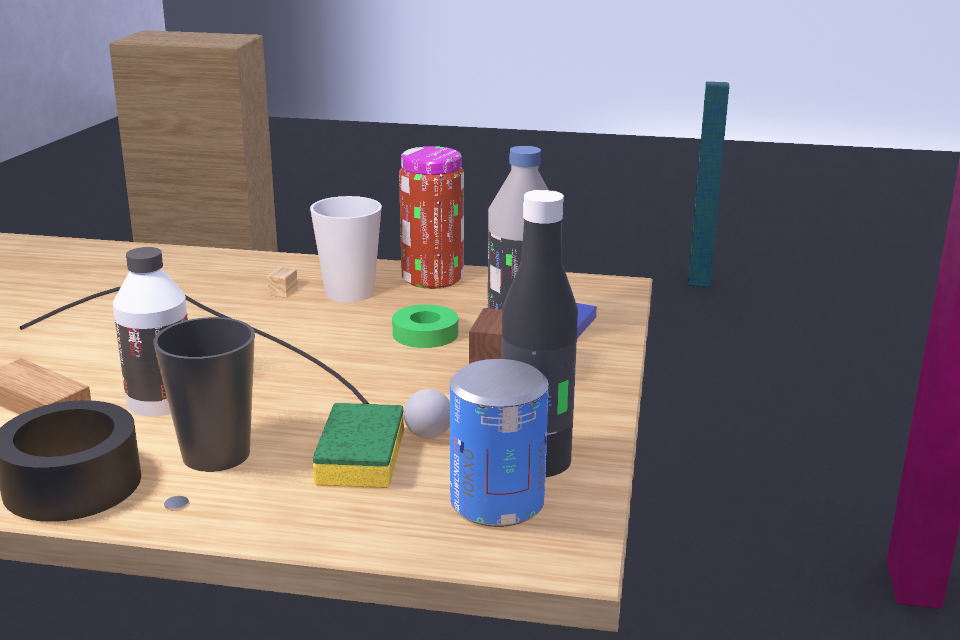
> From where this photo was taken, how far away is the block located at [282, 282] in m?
around 1.27 m
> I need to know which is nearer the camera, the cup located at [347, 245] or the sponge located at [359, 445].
the sponge
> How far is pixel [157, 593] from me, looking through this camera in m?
around 2.23 m
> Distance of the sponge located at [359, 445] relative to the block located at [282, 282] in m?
around 0.39 m
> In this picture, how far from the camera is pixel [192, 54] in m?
around 3.32 m
